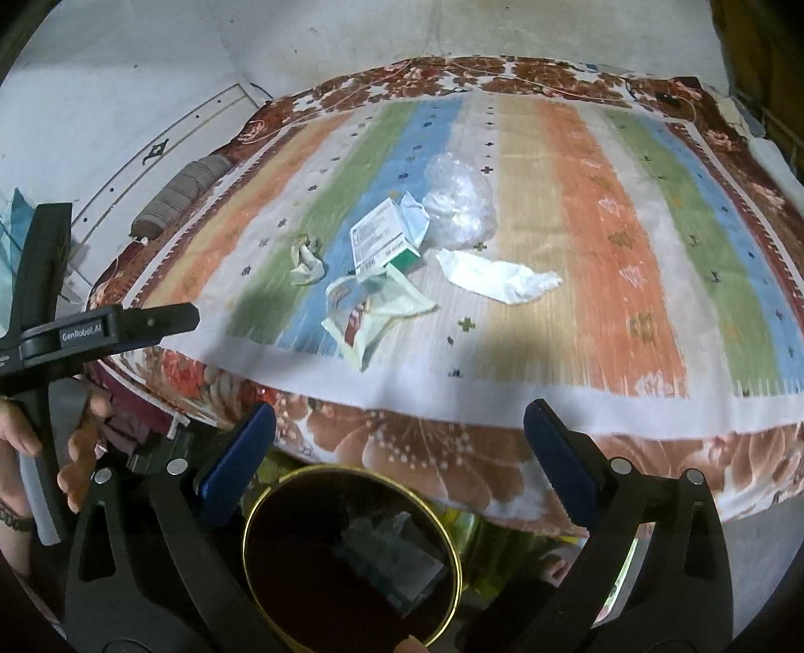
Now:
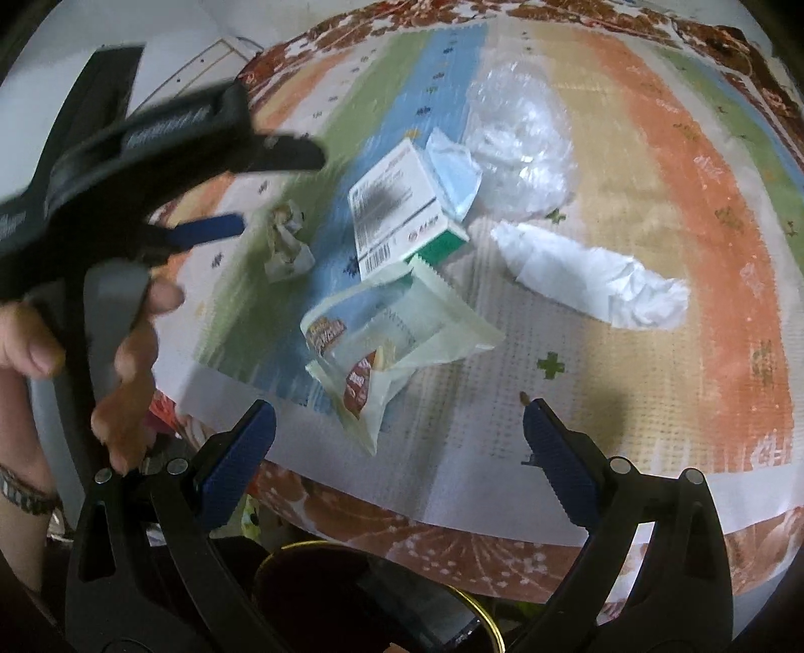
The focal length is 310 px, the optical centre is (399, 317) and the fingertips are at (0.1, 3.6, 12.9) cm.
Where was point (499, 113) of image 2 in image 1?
[442, 183]
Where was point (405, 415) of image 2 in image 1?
[378, 351]
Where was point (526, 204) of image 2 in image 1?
[456, 237]
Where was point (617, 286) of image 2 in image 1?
[511, 281]
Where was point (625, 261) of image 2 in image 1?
[517, 267]
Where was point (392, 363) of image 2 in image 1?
[375, 310]
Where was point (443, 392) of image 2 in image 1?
[402, 337]
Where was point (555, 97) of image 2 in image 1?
[478, 172]
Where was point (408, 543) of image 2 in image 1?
[378, 434]
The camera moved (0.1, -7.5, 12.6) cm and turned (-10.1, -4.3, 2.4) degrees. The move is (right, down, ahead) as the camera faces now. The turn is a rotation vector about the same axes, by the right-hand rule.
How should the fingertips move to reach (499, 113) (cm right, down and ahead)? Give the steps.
Same point in image 1: (442, 183)
Lens distortion: too large to triangulate
Estimated depth ≈ 15.1 cm
Right of the camera ≈ 6.1 cm
Down from the camera ≈ -12.4 cm
Offset = (right, down, depth) - fingertips = (6.1, -12.4, 15.1) - (0.1, 3.6, 12.9) = (6.0, -16.0, 2.2) cm
Between the fingers? no
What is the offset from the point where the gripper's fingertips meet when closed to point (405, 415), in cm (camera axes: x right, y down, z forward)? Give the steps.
Same point in image 1: (378, 351)
Lens distortion: small
With the camera's turn undone = (378, 351) rotated by (10.1, 4.3, -2.4) degrees = (402, 297)
Disparity in y = 297 - 415 = -118 px
Pixels from centre = 297 - 317 = -20 px
Depth = (focal length · move down - pixels from centre · move ahead) / disparity = (310 · (-7.5) - (-20) · 12.6) / (-118) = (-2325 - (-252)) / (-118) = -2073 / (-118) = 17.6 cm
Right of the camera ≈ 0.4 cm
Down from the camera ≈ 5.7 cm
Offset = (right, down, depth) - fingertips = (0.4, 5.7, 17.6) - (0.1, 3.6, 12.9) = (0.3, 2.1, 4.7) cm
Between the fingers? no
